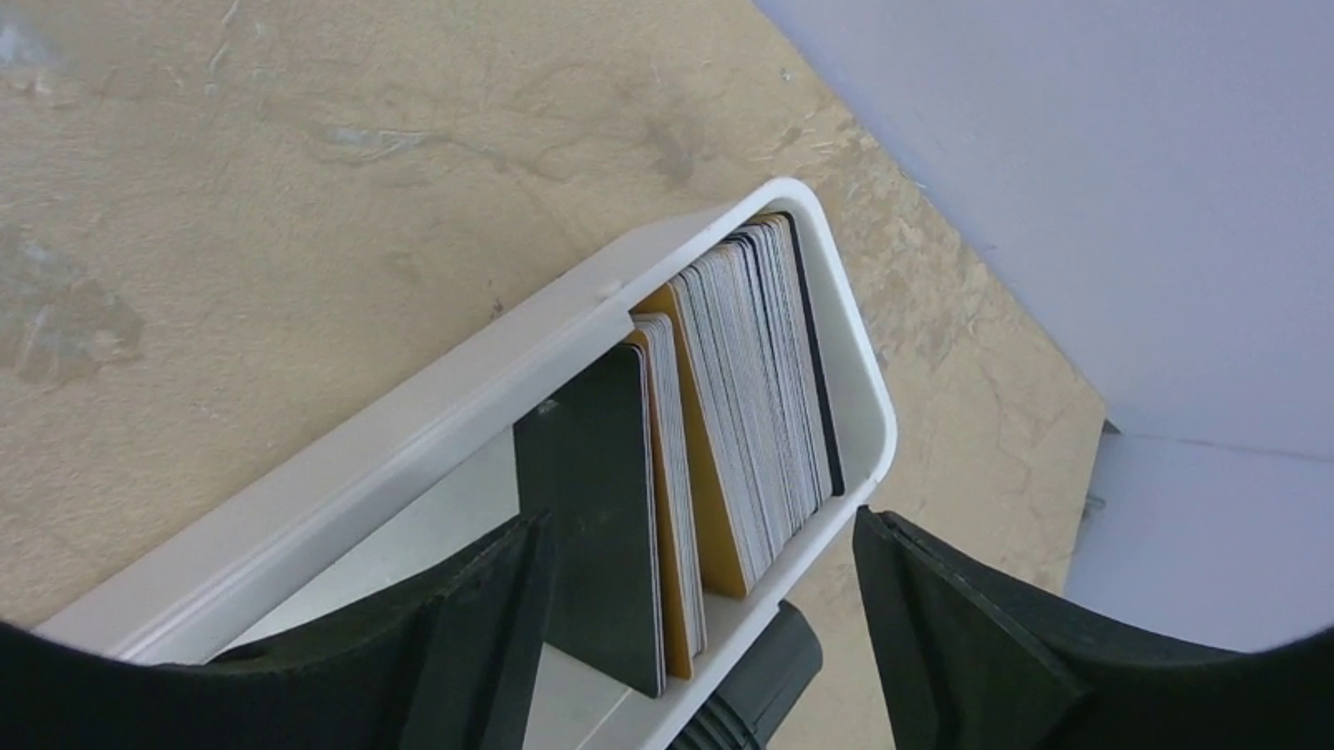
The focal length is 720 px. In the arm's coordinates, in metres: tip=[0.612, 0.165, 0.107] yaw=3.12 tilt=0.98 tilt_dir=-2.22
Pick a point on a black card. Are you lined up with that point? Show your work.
Black card: at (583, 433)
Where the gripper would land, going straight down: (640, 519)
Error right in the picture ≈ -0.005 m
Error up in the picture ≈ 0.019 m
Picture right, in the arm's axes = (cos(yaw), sin(yaw)) = (cos(3.12), sin(3.12)) = (-1.000, 0.022)
Picture up, in the arm's axes = (-sin(yaw), cos(yaw)) = (-0.022, -1.000)
Move = error right × picture right + error up × picture up = -0.005 × (-1.000, 0.022) + 0.019 × (-0.022, -1.000) = (0.005, -0.019) m
New position = tip + move = (0.612, 0.165) + (0.005, -0.019) = (0.617, 0.146) m
Length of the move = √(0.005² + (-0.019)²) = 0.01965 m
Lined up (within 0.02 m)? 0.01965 < 0.02, so yes
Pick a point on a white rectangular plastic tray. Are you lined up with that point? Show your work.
White rectangular plastic tray: at (218, 579)
Where the gripper would land, going straight down: (640, 519)
Error right in the picture ≈ -0.079 m
Error up in the picture ≈ 0.000 m
Picture right, in the arm's axes = (cos(yaw), sin(yaw)) = (cos(3.12), sin(3.12)) = (-1.000, 0.022)
Picture up, in the arm's axes = (-sin(yaw), cos(yaw)) = (-0.022, -1.000)
Move = error right × picture right + error up × picture up = -0.079 × (-1.000, 0.022) + 0.000 × (-0.022, -1.000) = (0.079, -0.002) m
New position = tip + move = (0.612, 0.165) + (0.079, -0.002) = (0.691, 0.163) m
Length of the move = √(0.079² + (-0.002)²) = 0.079 m
Lined up (within 0.02 m)? 0.079 ≥ 0.02, so no
